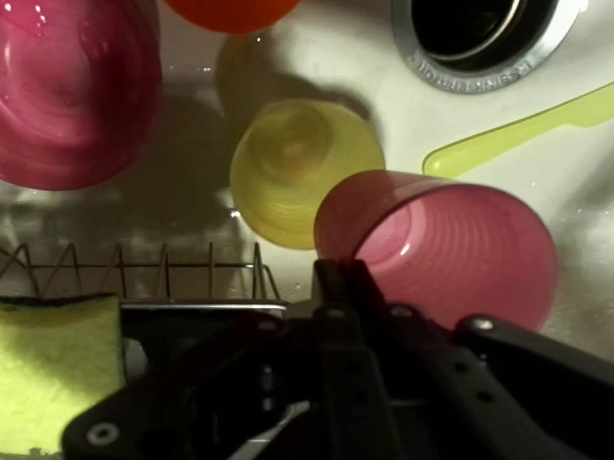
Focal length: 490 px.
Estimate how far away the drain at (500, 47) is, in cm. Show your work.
True size ≈ 10.0 cm
Edge pixels: (396, 47), (558, 47)
Size in pixels = 558 - 396 = 162 px
Depth = focal length · true size / size in pixels = 490 · 10.0 / 162 = 30.2 cm
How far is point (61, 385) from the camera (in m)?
0.183
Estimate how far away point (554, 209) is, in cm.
34.2
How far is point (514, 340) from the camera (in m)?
0.114
